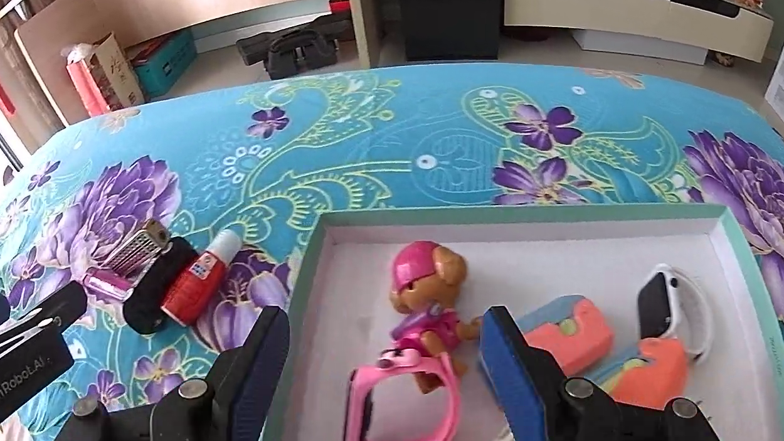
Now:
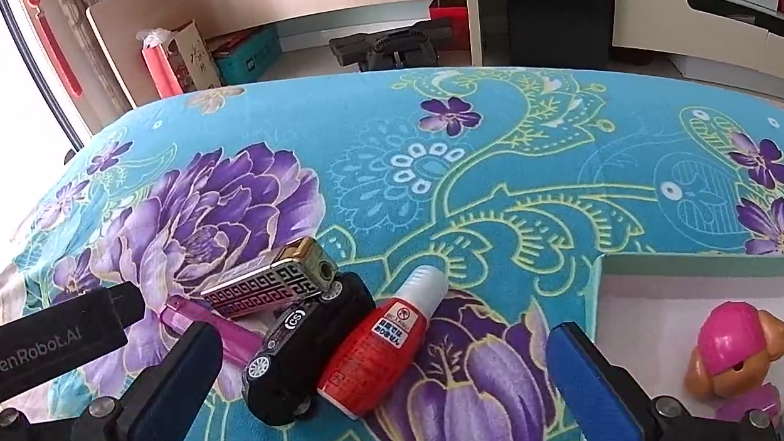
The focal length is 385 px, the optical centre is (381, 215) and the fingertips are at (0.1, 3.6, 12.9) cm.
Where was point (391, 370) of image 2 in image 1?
[202, 294]
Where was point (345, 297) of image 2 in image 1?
[175, 251]
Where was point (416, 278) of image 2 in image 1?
[219, 237]
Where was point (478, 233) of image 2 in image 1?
[268, 206]
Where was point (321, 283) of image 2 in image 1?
[161, 244]
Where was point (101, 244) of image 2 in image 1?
[43, 241]
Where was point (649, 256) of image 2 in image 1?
[369, 212]
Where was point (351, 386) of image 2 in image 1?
[179, 305]
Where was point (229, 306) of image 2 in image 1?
[121, 267]
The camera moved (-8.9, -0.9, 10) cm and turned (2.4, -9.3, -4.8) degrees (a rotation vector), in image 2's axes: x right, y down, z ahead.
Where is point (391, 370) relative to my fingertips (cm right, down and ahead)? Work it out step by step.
Match in image 1: (202, 294)
Lens distortion: too large to triangulate
Estimated depth ≈ 14.3 cm
Right of the camera ≈ 0.4 cm
Down from the camera ≈ 6.1 cm
Offset = (right, down, depth) - fingertips = (0.4, 6.1, 14.3) - (0.1, 3.6, 12.9) = (0.3, 2.5, 1.4) cm
If I closed now, would that point be between the fingertips? no
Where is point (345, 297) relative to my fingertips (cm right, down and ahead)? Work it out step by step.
Match in image 1: (175, 251)
Lens distortion: too large to triangulate
Estimated depth ≈ 15.6 cm
Right of the camera = (x - centre x) * depth / focal length = (345 - 381) * 15.6 / 385 = -1.5 cm
Down from the camera = (y - centre y) * depth / focal length = (297 - 215) * 15.6 / 385 = 3.3 cm
Offset = (right, down, depth) - fingertips = (-1.5, 3.3, 15.6) - (0.1, 3.6, 12.9) = (-1.6, -0.3, 2.7) cm
If I closed now, would that point be between the fingertips? no
